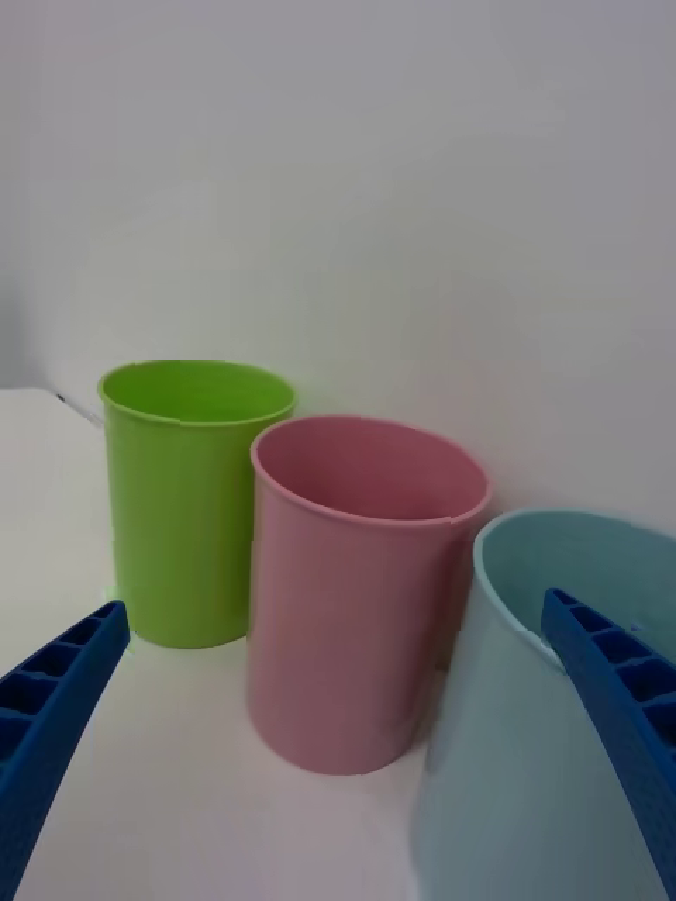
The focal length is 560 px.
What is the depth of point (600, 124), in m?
0.345
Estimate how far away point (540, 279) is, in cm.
38.8
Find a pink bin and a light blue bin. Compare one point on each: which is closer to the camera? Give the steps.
Pink bin: pixel (358, 591), depth: about 32.9 cm
Light blue bin: pixel (565, 734), depth: about 23.1 cm
Comparison: 23.1 < 32.9
Closer: light blue bin
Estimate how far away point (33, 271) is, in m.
0.925
